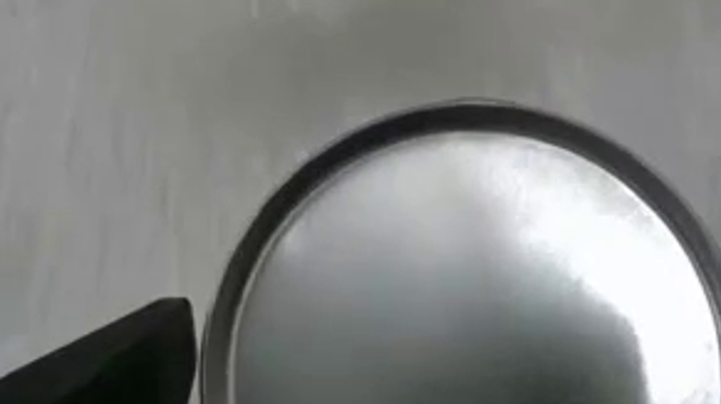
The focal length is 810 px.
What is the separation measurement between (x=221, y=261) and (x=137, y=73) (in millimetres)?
60

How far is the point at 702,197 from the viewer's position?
0.617ft

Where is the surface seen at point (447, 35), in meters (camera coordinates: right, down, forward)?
(0.023, -0.044, 0.211)

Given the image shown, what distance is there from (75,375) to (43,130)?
0.157 m

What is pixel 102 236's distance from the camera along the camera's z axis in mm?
211

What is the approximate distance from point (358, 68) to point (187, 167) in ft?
0.170

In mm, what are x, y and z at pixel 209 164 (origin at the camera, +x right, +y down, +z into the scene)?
(-39, -10, 211)

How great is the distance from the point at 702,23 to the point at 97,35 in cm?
16.4

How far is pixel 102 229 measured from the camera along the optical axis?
0.211 meters

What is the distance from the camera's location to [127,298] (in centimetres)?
20.5

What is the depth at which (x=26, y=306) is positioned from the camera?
0.686ft

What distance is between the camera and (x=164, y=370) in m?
0.096

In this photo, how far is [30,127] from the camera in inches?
8.80

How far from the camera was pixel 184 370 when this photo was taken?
0.103 m

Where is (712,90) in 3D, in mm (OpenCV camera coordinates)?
(88, -28, 195)

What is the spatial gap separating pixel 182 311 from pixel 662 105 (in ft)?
0.455

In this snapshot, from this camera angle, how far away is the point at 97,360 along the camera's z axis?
0.279 ft
